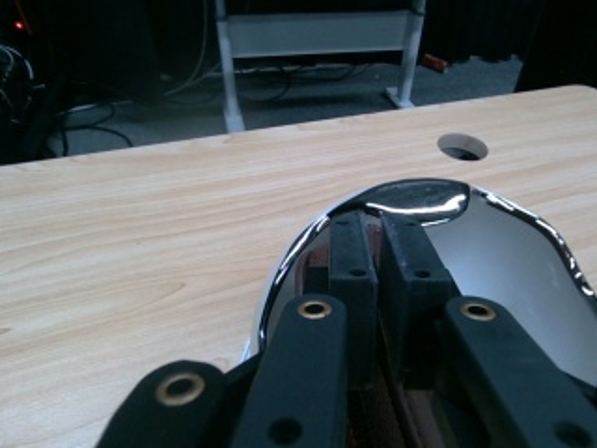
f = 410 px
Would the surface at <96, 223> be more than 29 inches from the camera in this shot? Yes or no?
no

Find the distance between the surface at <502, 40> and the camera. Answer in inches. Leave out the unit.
85.5

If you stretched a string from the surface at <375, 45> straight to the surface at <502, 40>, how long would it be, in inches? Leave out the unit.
40.1

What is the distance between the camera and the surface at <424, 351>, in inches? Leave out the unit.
3.1

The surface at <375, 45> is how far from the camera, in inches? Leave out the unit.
65.0

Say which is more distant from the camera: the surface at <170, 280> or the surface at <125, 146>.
surface at <125, 146>

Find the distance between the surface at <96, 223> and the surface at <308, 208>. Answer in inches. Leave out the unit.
6.3

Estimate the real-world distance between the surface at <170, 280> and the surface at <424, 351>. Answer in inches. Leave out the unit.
8.8

